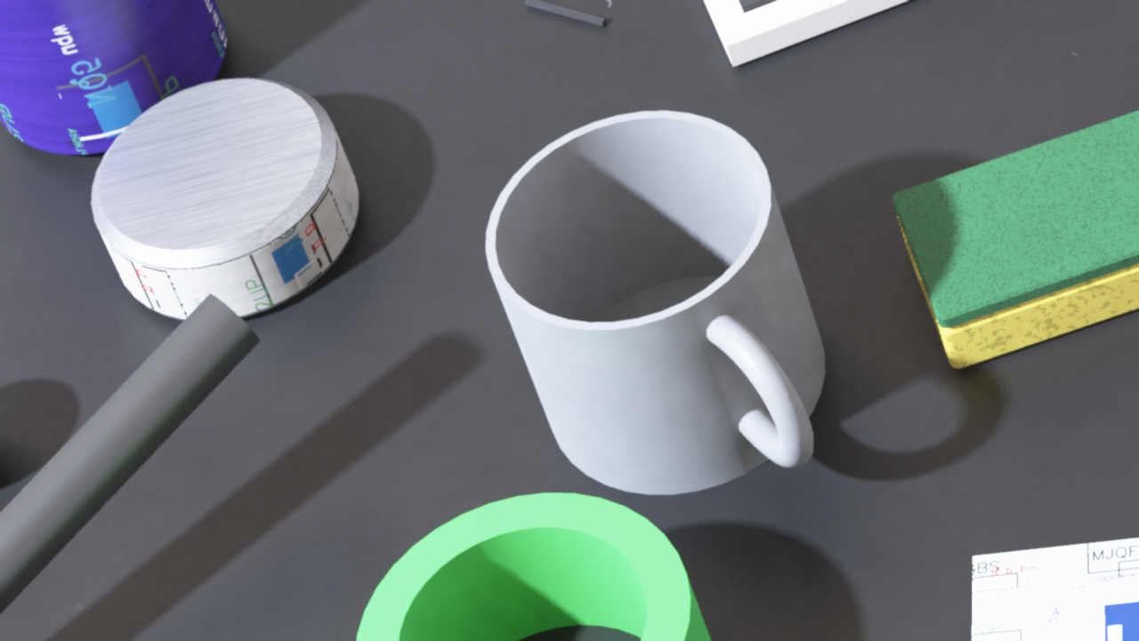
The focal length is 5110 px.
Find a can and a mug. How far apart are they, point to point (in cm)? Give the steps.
Can: pixel (225, 198), depth ~ 167.9 cm
Mug: pixel (646, 253), depth ~ 163.7 cm
Offset in the image plane ~ 13.9 cm
Depth offset = 167.9 - 163.7 = 4.2 cm
Total distance = sqrt(offset in the image plane**2 + depth offset**2) = sqrt(13.9**2 + 4.2**2) = 14.5 cm
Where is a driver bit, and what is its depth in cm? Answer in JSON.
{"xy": [567, 12], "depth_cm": 174.5}
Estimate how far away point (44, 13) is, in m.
1.703
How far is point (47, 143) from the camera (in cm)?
175.5
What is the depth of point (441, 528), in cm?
154.2
